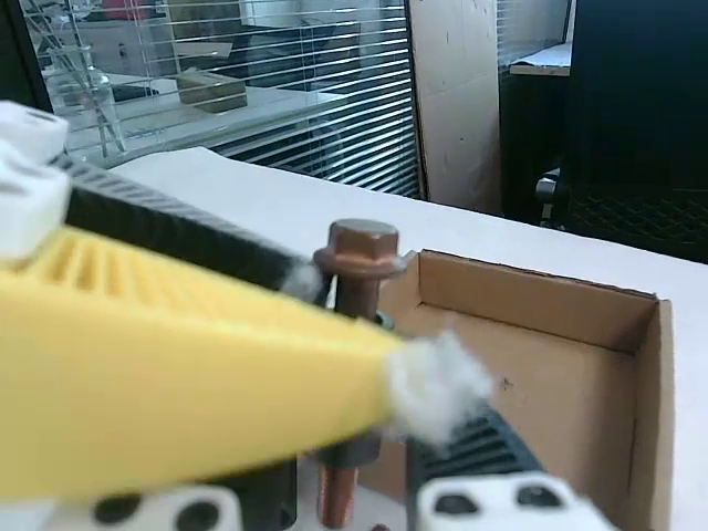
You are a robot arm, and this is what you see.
Q: distance from the dark sleeve at (x=356, y=447) to point (x=583, y=221)?
A. 28 inches B. 53 inches C. 15 inches
A: A
Q: Checking: how far is the dark sleeve at (x=356, y=447) from my camera right now?
A. 5 inches B. 20 inches C. 39 inches D. 10 inches
A: A
Q: From the camera's point of view, which is nearer: point (x=89, y=112) or point (x=601, y=306)?
A. point (x=89, y=112) B. point (x=601, y=306)
A: B
Q: Along the viewing direction, how far away is point (x=310, y=243)?
A. 38 inches B. 8 inches C. 18 inches
A: C
Q: What's the depth of point (x=580, y=180) in this frame?
A. 51 inches B. 29 inches C. 91 inches D. 16 inches
A: B
Q: Tell me whether point (x=505, y=305) is closer to the camera than point (x=583, y=221).
A. No B. Yes
A: B
